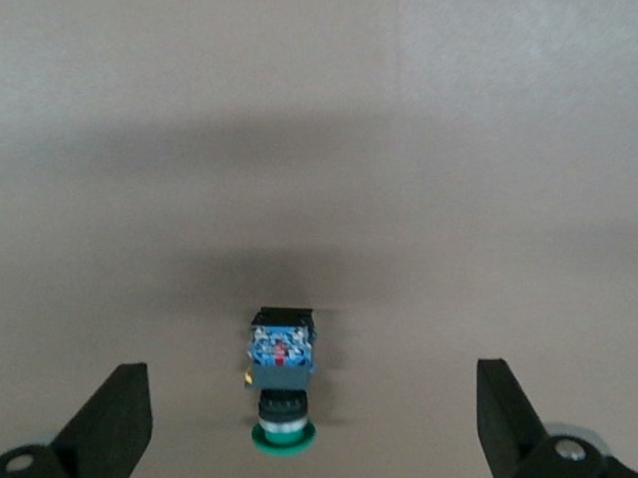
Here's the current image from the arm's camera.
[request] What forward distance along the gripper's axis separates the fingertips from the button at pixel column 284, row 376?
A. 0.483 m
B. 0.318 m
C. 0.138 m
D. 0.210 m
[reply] C
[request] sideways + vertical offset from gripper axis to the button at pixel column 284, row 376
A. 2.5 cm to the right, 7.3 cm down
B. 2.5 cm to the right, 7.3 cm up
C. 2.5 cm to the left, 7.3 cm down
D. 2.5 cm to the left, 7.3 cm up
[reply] C
